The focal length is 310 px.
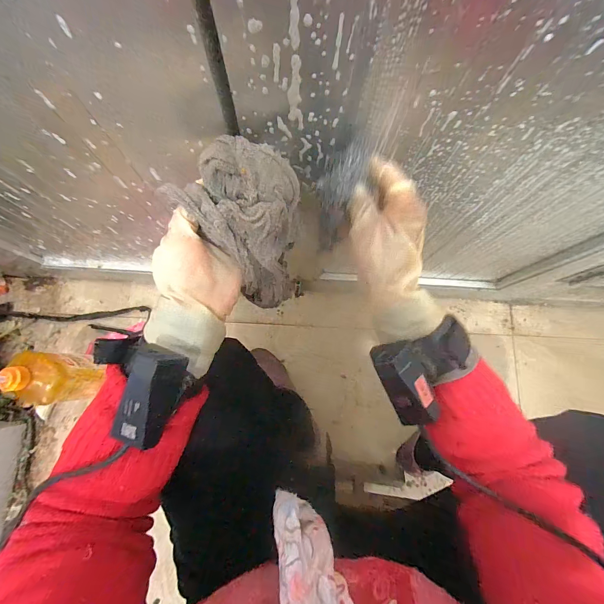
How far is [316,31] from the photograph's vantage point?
0.17 metres

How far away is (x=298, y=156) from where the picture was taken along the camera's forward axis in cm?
26.1

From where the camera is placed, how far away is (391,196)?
24.7 cm

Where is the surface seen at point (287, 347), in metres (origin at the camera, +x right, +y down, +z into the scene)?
(-0.034, 0.104, 0.704)

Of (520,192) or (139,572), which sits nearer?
(139,572)

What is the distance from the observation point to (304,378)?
686 mm

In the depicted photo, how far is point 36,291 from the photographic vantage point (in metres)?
0.71

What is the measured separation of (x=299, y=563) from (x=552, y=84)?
0.35m

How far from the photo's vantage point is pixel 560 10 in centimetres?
16.5

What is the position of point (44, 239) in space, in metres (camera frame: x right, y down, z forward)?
(-0.451, -0.110, 0.538)

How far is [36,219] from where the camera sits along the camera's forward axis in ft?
1.51

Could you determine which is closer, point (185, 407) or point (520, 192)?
point (185, 407)

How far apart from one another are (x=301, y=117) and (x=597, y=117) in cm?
22.2

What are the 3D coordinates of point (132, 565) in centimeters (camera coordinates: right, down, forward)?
(-12.5, 19.3, 22.5)

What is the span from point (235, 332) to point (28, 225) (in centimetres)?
39.9

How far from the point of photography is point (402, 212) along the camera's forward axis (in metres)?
0.24

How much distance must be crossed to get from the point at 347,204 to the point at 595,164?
238mm

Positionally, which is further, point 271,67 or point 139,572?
point 139,572

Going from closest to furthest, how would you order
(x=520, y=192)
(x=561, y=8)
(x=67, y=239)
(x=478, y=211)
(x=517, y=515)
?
(x=561, y=8), (x=517, y=515), (x=520, y=192), (x=478, y=211), (x=67, y=239)

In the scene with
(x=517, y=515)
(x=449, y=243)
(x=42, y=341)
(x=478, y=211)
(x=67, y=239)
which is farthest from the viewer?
(x=42, y=341)

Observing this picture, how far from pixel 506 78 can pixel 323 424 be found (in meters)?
0.63

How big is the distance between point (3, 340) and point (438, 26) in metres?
0.94

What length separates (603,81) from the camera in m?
0.20
